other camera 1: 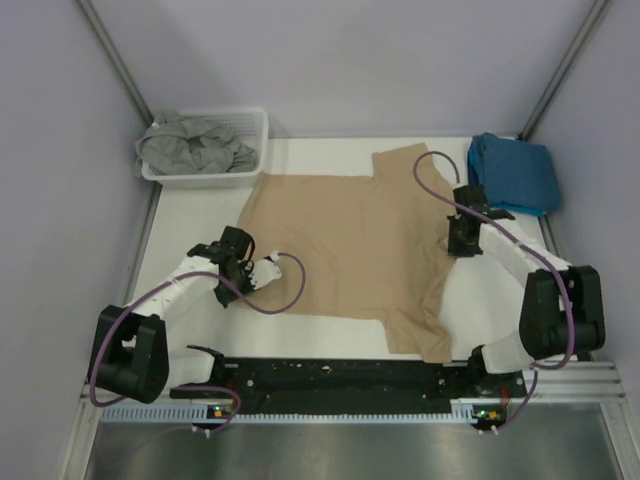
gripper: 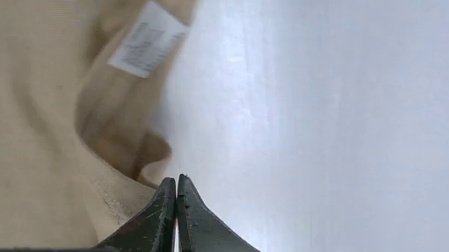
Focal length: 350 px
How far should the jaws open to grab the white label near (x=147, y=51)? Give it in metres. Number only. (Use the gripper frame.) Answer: 0.021
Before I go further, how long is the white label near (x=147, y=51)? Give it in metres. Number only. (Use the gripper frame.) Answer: 0.033
